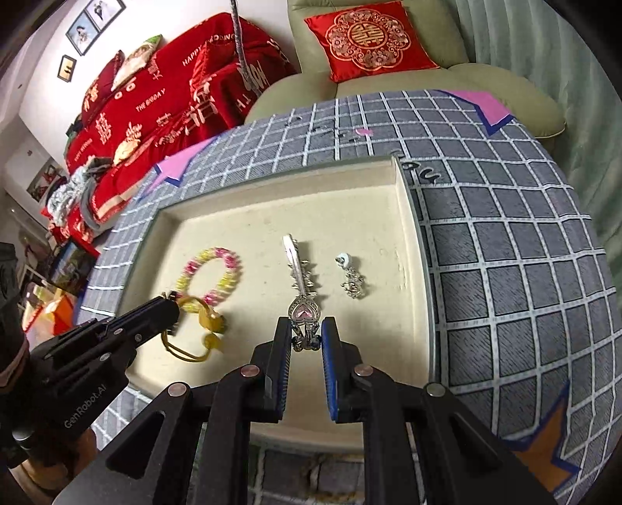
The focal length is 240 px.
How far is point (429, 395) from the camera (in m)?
0.060
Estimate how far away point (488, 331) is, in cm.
12.1
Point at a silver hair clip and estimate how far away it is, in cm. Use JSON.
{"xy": [297, 268], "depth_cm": 18.0}
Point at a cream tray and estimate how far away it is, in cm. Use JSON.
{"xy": [404, 202], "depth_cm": 16.7}
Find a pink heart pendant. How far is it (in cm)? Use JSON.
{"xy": [304, 313], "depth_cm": 13.2}
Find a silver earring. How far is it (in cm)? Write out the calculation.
Position in the image: (352, 282)
Edges: (345, 253), (356, 298)
Size in pixels = sqrt((356 - 345)**2 + (298 - 253)**2) = 46 px
Actual size ~ 3.3 cm
Depth = focal length * actual size / size in pixels = 240 * 3.3 / 46 = 17.2 cm
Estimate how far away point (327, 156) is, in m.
0.257
